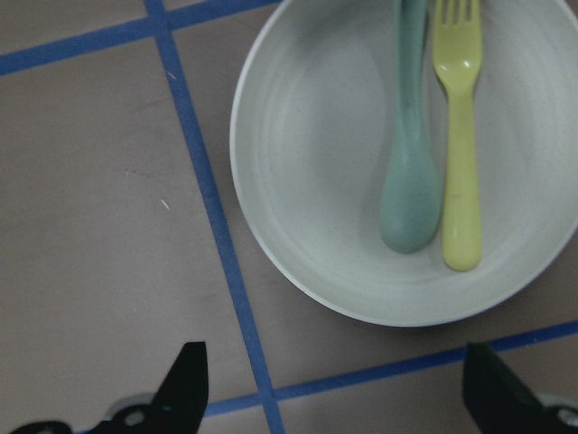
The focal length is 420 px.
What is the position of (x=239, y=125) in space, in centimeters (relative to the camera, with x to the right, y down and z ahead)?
(-3.1, -5.0, 23.1)

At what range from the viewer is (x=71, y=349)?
0.905 ft

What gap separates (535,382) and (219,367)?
21.8 cm

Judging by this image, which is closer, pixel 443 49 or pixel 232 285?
pixel 443 49

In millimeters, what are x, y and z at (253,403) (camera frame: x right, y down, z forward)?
(-30, 129, 290)

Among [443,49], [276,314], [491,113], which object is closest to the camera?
[443,49]

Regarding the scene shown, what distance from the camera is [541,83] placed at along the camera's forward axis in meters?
0.24

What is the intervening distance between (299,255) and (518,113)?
0.504 ft

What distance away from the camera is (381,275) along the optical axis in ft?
0.88

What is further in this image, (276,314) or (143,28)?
(276,314)

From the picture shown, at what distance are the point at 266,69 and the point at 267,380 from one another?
0.20 m

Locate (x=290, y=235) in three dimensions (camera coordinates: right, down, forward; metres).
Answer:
(-0.004, 0.012, 0.261)

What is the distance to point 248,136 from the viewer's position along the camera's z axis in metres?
0.24

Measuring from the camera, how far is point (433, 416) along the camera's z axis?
296 mm

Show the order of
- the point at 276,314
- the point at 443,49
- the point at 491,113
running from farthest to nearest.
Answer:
the point at 276,314 → the point at 491,113 → the point at 443,49

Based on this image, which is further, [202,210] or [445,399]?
[445,399]

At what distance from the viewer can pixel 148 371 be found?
0.924 ft

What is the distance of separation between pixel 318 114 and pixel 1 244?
8.15 inches

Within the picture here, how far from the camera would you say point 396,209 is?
0.820 ft

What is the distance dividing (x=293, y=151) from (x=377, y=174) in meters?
0.05

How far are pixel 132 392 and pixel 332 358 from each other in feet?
0.45

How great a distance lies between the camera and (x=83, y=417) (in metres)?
0.29

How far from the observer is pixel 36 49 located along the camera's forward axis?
0.23 meters
